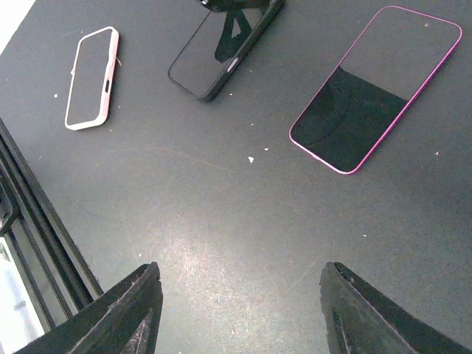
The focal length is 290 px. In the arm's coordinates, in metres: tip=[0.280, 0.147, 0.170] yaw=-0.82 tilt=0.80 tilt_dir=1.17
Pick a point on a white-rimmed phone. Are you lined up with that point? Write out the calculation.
White-rimmed phone: at (92, 77)
Where the gripper would land, going straight down: (315, 264)
Gap right in the image ≈ -0.290 m
Gap up in the image ≈ 0.250 m
Image right, in the arm's axes = (cos(yaw), sin(yaw)) = (cos(-0.82), sin(-0.82)) = (0.682, -0.731)
Image up, in the arm's axes = (-sin(yaw), cos(yaw)) = (0.731, 0.682)
Move = gap right * image right + gap up * image up = -0.290 * (0.682, -0.731) + 0.250 * (0.731, 0.682) = (-0.015, 0.382) m
New position = tip + move = (0.280, 0.147) + (-0.015, 0.382) = (0.265, 0.529) m
Length of the move = sqrt((-0.015)^2 + 0.382^2) = 0.382 m
Lined up (within 0.02 m)? 0.382 >= 0.02, so no
